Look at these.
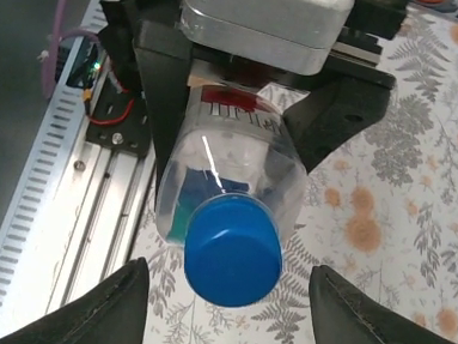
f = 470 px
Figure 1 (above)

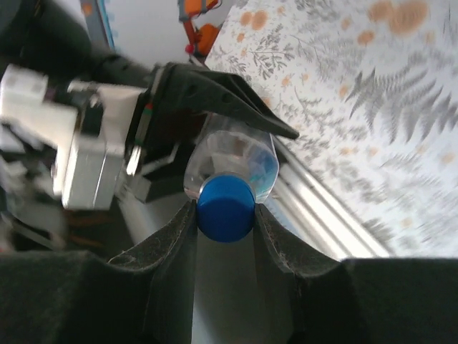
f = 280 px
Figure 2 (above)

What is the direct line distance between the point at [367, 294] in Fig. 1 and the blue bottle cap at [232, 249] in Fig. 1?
roughly 439 millimeters

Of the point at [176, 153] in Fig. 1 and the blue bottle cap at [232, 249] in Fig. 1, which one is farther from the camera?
the point at [176, 153] in Fig. 1

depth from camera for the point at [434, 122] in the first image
roughly 640 millimeters

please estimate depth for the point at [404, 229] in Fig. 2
roughly 379 millimeters

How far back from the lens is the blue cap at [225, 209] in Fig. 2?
roughly 133 millimeters

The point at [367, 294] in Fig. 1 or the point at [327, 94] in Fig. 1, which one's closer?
the point at [327, 94] in Fig. 1

